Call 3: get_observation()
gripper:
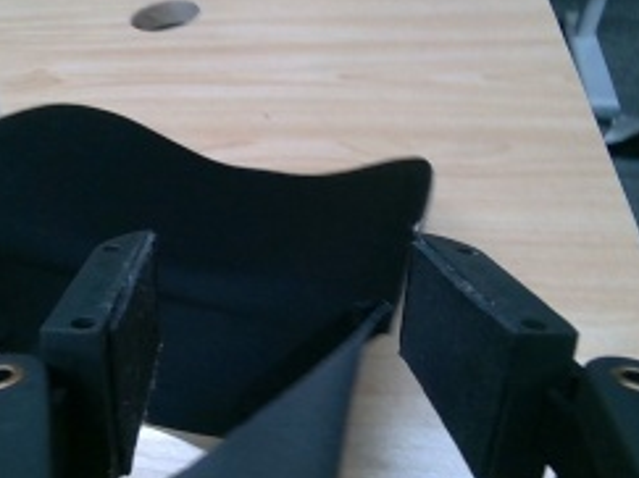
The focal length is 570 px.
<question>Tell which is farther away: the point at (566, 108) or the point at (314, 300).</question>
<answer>The point at (566, 108)</answer>
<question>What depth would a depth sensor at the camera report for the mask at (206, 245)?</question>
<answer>Approximately 23.2cm</answer>
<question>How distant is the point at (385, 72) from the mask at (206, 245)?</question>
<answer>Approximately 15.8cm</answer>
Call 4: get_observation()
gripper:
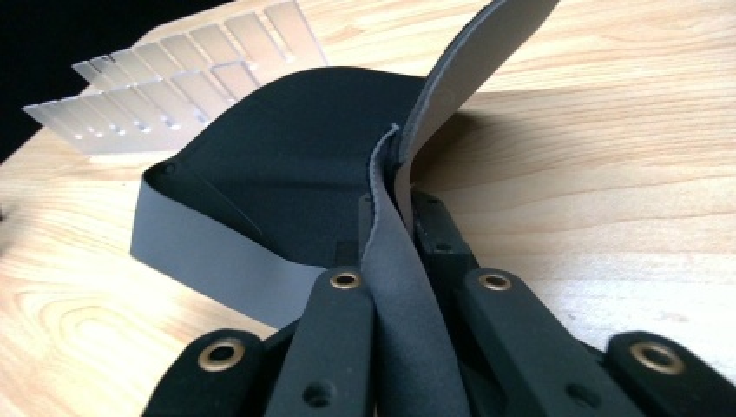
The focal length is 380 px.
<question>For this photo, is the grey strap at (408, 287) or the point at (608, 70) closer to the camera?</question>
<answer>The grey strap at (408, 287)</answer>
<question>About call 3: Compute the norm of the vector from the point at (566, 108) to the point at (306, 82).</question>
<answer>Approximately 13.1cm</answer>
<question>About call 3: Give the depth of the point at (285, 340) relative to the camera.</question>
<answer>Approximately 20.4cm</answer>
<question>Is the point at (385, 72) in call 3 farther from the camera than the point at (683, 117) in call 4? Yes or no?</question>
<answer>Yes</answer>
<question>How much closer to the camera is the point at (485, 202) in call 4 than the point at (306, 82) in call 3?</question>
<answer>15.5cm</answer>
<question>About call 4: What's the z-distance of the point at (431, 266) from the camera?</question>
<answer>Approximately 8.3cm</answer>
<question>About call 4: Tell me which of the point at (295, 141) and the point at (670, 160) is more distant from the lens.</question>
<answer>The point at (295, 141)</answer>
